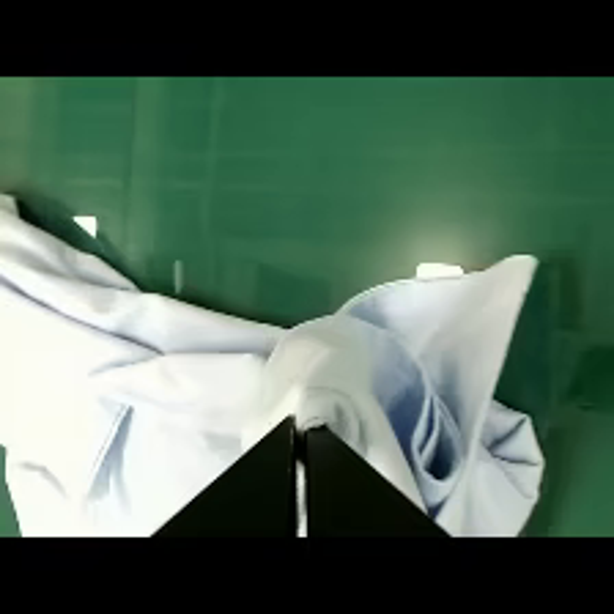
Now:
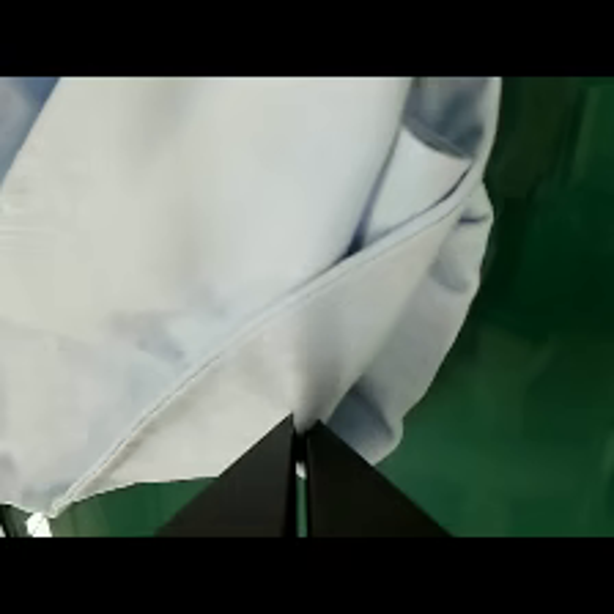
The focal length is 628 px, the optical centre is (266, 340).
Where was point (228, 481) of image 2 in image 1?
on the gripper
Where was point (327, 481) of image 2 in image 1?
on the gripper
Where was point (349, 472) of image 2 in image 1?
on the gripper
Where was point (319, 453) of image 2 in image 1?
on the gripper
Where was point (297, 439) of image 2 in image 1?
on the gripper
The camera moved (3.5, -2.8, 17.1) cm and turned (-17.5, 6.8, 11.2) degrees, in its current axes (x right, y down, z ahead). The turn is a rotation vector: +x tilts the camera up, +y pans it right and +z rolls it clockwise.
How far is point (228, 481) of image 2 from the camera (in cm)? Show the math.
Same point in image 1: it moves with the camera, so can't triangulate
Depth ≈ 12.2 cm
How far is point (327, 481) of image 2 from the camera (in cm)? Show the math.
Same point in image 1: it moves with the camera, so can't triangulate
Depth ≈ 12.5 cm
